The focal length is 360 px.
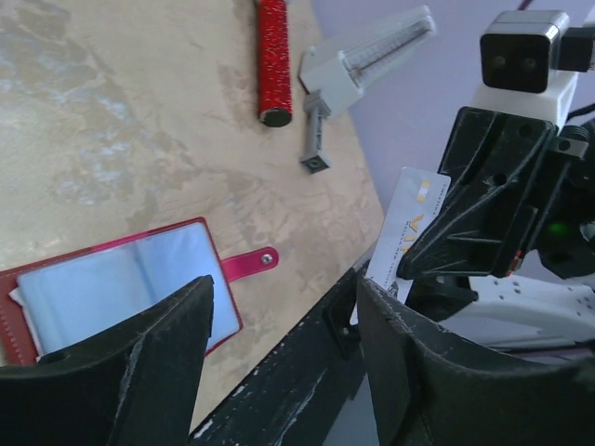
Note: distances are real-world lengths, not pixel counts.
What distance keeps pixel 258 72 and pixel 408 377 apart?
0.442 meters

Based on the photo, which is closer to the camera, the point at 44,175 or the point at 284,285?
the point at 44,175

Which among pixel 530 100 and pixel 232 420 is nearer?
pixel 530 100

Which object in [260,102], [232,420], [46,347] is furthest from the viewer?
[260,102]

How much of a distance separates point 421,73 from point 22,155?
648mm

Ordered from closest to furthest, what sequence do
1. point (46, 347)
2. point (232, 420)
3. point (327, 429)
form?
point (46, 347)
point (232, 420)
point (327, 429)

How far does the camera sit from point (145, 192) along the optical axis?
272 mm

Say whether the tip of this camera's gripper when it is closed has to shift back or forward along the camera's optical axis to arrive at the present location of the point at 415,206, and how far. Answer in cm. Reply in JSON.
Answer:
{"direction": "forward", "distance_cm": 3.8}

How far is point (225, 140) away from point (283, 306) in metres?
0.181

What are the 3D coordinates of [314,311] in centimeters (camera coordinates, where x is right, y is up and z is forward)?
(1.3, -10.0, 42.4)

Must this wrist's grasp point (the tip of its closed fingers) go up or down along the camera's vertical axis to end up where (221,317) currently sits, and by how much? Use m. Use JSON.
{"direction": "down", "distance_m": 0.048}

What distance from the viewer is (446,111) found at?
66.9cm

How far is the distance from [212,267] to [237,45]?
11.43 inches

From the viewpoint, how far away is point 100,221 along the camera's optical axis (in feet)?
0.777

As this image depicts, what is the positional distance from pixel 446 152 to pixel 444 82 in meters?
0.503

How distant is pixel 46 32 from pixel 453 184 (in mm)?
282

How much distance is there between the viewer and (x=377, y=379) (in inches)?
4.21

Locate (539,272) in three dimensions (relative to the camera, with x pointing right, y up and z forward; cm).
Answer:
(43.2, -8.5, 65.6)

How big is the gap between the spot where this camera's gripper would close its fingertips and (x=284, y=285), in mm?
248

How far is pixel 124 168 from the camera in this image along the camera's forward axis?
26.2 cm

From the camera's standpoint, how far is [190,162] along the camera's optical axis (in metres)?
0.320

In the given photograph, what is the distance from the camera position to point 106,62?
0.272 meters

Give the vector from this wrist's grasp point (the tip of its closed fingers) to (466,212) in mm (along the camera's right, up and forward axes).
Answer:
(100, 32, 56)

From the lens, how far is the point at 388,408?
9.6 centimetres

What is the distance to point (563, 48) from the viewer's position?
209mm

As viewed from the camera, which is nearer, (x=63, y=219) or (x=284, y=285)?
(x=63, y=219)

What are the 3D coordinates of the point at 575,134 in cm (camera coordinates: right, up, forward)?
(18.7, 6.3, 24.6)
